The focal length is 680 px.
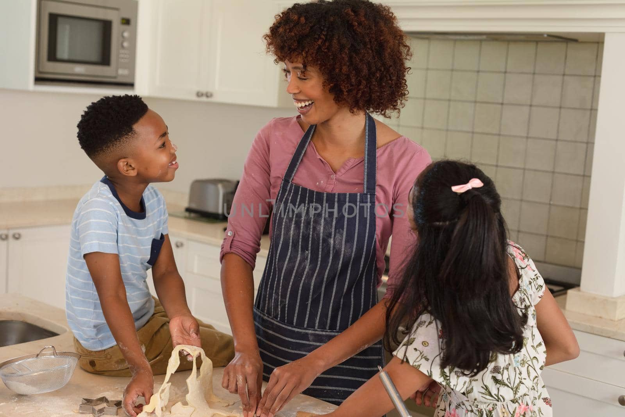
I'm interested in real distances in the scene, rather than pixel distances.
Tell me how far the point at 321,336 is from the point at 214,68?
205cm

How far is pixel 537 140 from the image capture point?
2691 mm

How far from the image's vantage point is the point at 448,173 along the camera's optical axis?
1.10 m

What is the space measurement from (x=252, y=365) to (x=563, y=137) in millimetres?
1798

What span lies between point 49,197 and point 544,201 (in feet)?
8.38

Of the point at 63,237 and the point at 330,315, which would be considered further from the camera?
the point at 63,237

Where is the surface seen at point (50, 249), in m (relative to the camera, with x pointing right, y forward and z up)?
(-1.21, 3.14, -0.19)

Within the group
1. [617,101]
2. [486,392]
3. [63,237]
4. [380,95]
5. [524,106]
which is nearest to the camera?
[486,392]

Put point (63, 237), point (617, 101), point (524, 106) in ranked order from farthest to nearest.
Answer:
point (63, 237), point (524, 106), point (617, 101)

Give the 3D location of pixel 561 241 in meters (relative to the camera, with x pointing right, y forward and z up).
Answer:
(0.98, 2.67, -0.13)

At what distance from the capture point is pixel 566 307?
220 cm

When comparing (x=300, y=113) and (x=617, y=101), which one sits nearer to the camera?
(x=300, y=113)

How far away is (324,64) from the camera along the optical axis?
1360mm

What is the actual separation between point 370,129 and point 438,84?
1.56m

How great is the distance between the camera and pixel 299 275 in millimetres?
1484

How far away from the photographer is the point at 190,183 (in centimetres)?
377

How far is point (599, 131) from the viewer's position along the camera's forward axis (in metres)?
2.08

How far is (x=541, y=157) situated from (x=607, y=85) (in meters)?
0.66

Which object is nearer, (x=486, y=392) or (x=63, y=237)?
(x=486, y=392)

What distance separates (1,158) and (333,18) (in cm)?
265

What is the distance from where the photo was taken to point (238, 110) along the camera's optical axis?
3.59m

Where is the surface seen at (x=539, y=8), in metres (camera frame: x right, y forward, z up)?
(0.74, 2.19, 0.65)

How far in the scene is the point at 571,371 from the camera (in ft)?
6.92
